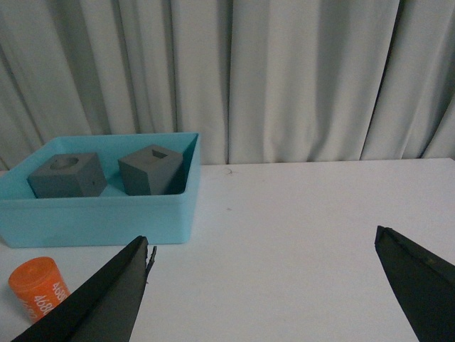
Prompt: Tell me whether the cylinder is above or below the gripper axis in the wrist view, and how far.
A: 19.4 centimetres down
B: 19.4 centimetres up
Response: A

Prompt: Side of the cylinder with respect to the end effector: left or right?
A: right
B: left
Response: B

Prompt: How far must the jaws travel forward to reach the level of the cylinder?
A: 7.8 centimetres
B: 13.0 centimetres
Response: B

